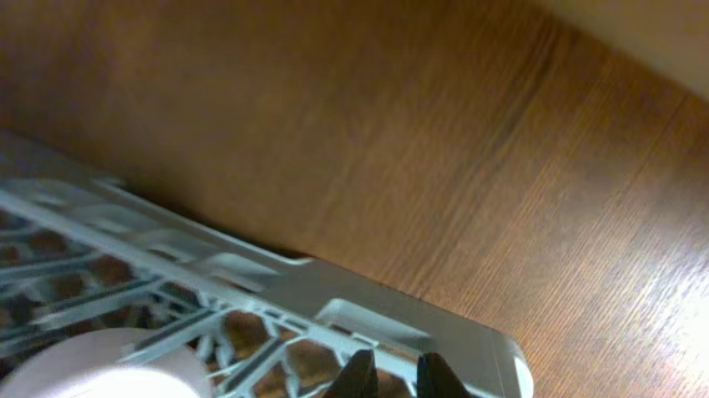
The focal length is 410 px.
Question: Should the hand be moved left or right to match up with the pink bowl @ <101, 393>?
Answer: From what I can see, left.

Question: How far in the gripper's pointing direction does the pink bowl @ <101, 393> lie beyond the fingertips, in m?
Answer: About 0.062 m, forward only.

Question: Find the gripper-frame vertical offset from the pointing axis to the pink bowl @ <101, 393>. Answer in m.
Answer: The gripper should go 0.077 m down.

